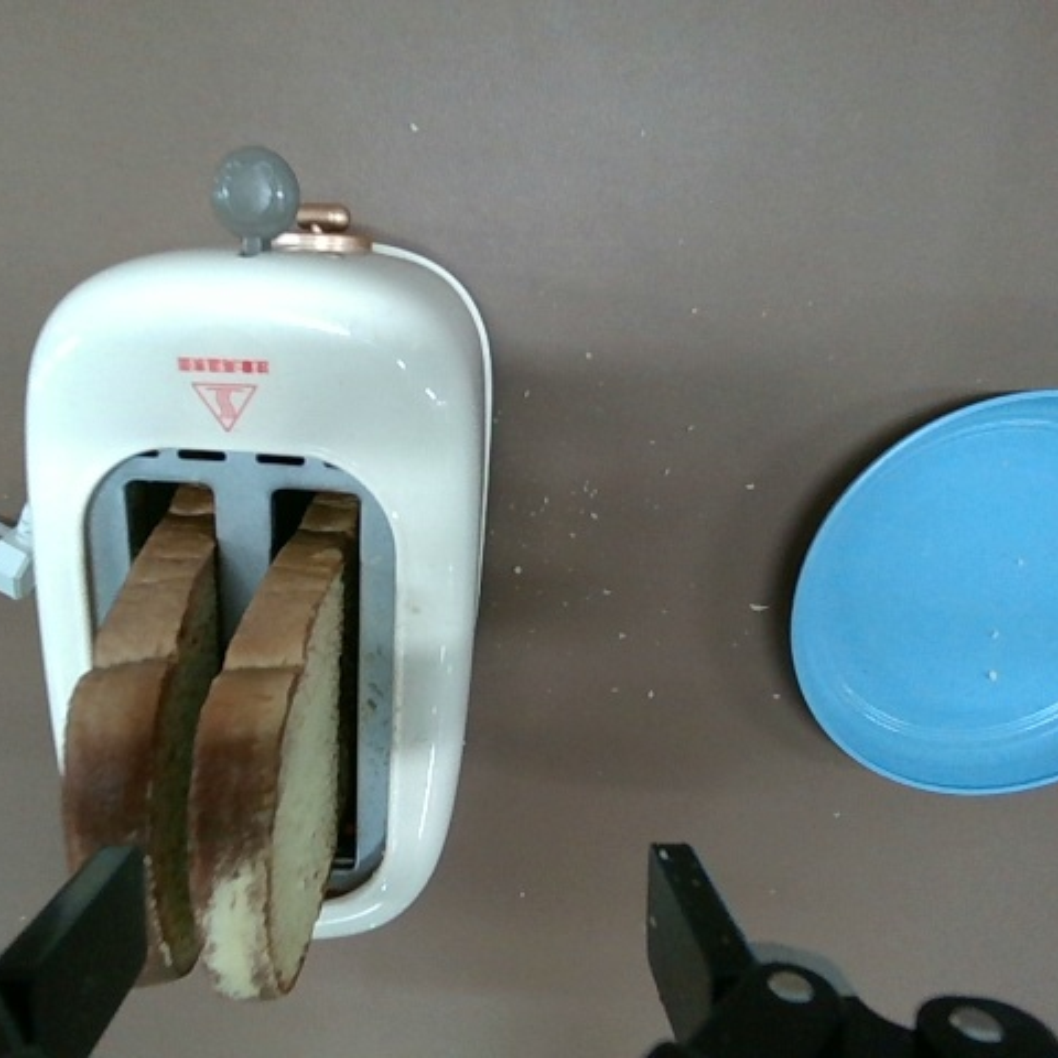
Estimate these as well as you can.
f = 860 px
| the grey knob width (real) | 0.9 inches. |
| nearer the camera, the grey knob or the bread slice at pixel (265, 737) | The bread slice. |
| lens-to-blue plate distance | 15.9 inches. |
